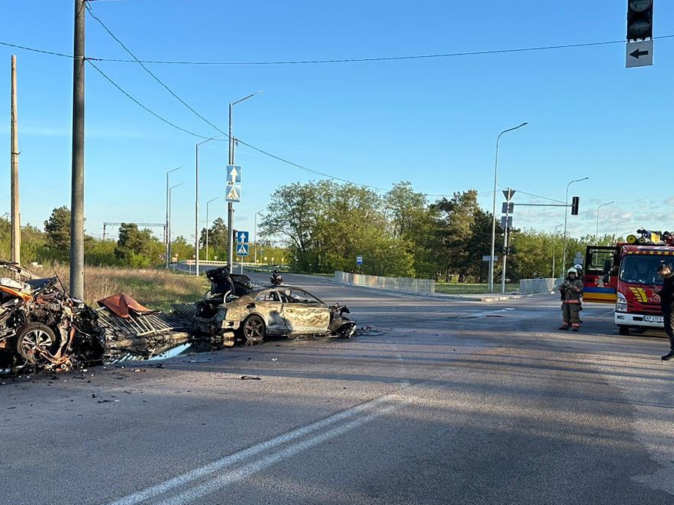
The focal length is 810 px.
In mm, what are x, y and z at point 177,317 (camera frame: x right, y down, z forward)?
(-3408, 1376, 17024)

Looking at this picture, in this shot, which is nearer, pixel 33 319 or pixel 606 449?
pixel 606 449

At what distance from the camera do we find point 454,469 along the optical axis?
6635mm

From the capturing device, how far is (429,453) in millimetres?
7134

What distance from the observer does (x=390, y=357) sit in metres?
15.0

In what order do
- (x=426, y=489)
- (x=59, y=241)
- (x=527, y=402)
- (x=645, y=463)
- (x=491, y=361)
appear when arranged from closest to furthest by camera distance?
(x=426, y=489)
(x=645, y=463)
(x=527, y=402)
(x=491, y=361)
(x=59, y=241)

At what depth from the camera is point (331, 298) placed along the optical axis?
45.0 meters

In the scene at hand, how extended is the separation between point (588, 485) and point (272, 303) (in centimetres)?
1149

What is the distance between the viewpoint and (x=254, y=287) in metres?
17.9

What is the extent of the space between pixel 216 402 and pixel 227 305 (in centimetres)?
681

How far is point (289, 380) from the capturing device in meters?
11.6

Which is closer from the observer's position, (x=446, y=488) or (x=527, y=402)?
(x=446, y=488)

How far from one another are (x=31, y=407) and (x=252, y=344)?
7.96 metres

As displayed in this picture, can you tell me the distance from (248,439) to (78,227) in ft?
33.3

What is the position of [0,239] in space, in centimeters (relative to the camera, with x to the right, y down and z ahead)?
(-1622, -69, 3770)

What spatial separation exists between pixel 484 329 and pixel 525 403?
13.4m

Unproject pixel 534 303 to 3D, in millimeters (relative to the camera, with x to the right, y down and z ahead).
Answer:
(10714, 2935, 46276)

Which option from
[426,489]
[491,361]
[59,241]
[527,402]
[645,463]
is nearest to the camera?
[426,489]

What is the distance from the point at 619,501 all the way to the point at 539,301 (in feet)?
150

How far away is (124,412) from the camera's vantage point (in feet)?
28.6

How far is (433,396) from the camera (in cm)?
1042

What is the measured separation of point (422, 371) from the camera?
510 inches

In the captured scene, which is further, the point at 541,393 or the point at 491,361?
the point at 491,361
